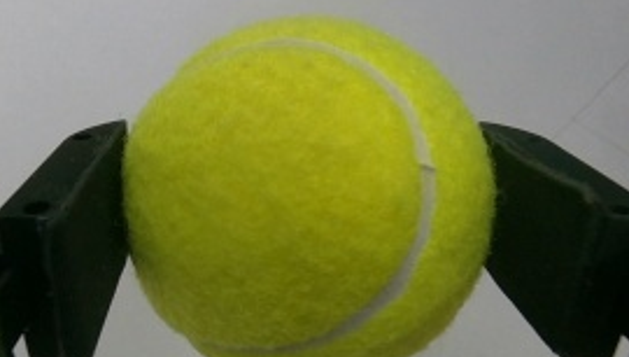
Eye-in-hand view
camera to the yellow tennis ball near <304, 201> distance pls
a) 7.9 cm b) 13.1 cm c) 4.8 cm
a
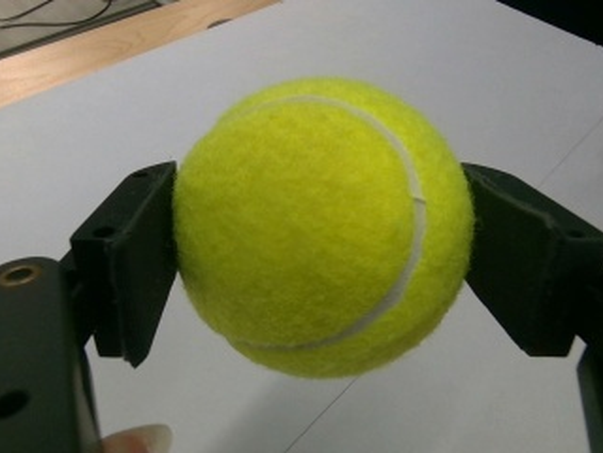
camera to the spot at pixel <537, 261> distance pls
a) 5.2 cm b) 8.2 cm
b
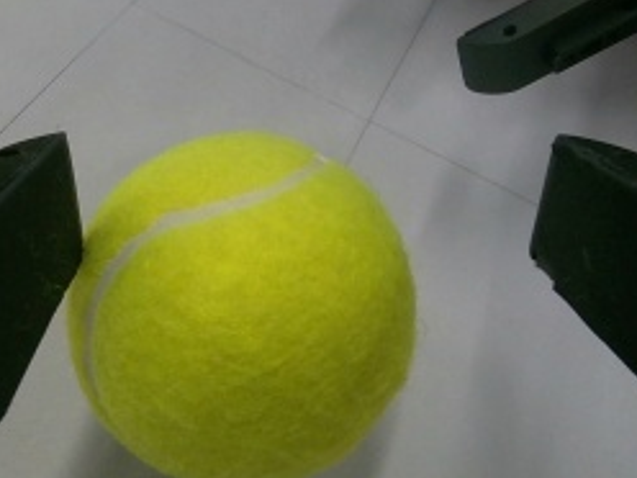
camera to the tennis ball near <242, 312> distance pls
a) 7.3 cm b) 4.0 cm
a
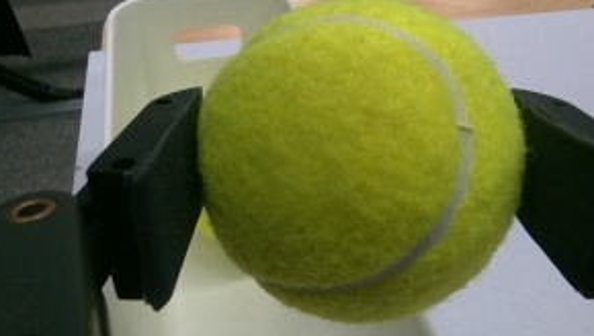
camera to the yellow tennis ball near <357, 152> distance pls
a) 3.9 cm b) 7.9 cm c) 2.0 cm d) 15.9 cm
b
